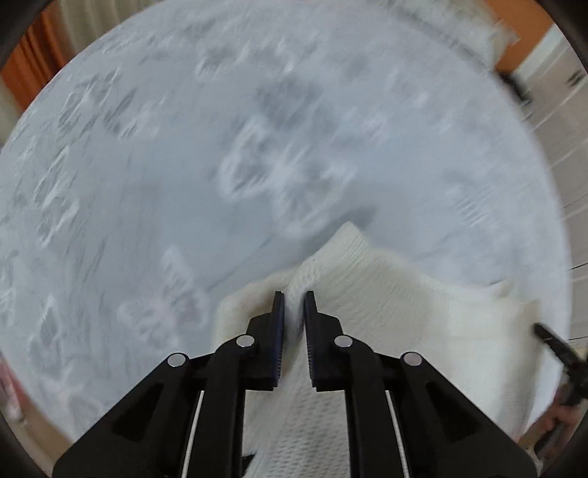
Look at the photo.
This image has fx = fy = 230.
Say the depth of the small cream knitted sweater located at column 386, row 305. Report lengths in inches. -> Close to 6.4 inches.
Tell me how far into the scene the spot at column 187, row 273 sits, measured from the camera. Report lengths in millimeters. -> Looks like 151 millimeters.
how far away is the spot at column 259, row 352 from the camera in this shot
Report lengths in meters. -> 0.075 meters, roughly.
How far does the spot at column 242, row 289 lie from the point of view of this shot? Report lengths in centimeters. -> That's 15.5 centimeters.
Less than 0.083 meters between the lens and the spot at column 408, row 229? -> no
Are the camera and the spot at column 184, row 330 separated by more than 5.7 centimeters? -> yes
